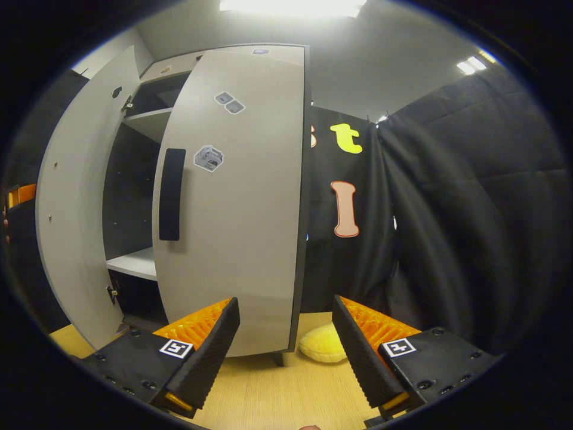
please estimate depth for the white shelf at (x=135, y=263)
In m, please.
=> The depth is 0.415 m.
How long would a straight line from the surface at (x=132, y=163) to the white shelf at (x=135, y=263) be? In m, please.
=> They're about 0.343 m apart.
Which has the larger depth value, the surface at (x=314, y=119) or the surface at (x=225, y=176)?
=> The more distant is the surface at (x=314, y=119).
